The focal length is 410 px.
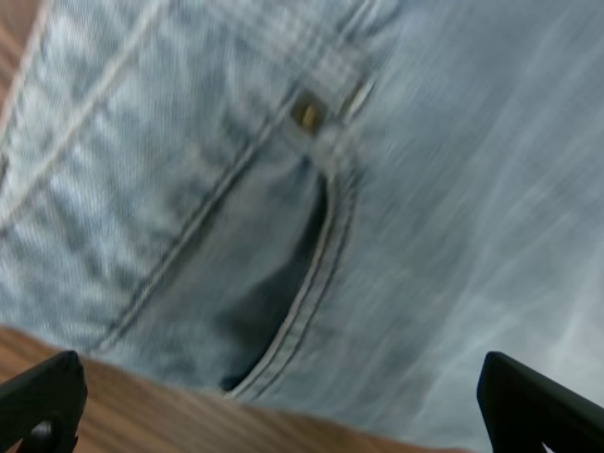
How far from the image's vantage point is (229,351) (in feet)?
0.524

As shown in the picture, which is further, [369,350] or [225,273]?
[369,350]

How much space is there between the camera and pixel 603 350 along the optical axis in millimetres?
241

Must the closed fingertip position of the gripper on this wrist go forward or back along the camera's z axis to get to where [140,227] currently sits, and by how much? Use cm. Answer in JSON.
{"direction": "forward", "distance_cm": 3.1}

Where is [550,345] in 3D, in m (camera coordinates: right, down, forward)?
(0.134, 0.064, 0.224)

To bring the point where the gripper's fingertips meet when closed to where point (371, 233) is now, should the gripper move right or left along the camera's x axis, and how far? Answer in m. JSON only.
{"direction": "right", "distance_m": 0.031}

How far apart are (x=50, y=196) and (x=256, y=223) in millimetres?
62

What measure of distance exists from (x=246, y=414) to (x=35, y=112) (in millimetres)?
153

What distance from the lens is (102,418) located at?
16.8cm

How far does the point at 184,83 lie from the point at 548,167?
139mm

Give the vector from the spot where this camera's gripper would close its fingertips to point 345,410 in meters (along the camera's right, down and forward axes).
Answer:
(0.027, 0.059, 0.111)

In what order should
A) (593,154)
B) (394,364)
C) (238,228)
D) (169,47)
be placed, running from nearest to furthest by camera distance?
(169,47)
(238,228)
(593,154)
(394,364)

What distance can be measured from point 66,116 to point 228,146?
0.146 ft

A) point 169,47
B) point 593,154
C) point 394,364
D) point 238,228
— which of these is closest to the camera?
point 169,47

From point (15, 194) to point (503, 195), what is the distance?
0.169 meters

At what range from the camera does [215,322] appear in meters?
0.153

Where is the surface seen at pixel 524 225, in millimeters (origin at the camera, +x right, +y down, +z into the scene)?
(93, 0, 175)

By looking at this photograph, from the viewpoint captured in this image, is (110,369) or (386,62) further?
(110,369)

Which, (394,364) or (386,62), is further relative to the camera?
(394,364)

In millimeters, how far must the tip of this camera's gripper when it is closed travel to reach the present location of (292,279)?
60

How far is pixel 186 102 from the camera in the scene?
114mm

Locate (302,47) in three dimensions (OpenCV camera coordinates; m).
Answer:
(0.000, -0.050, 0.115)

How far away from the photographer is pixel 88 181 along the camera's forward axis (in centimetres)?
11.6

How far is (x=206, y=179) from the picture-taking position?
126 mm

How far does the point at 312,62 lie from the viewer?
118mm

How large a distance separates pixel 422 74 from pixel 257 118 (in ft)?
0.175

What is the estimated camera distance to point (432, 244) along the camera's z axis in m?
0.166
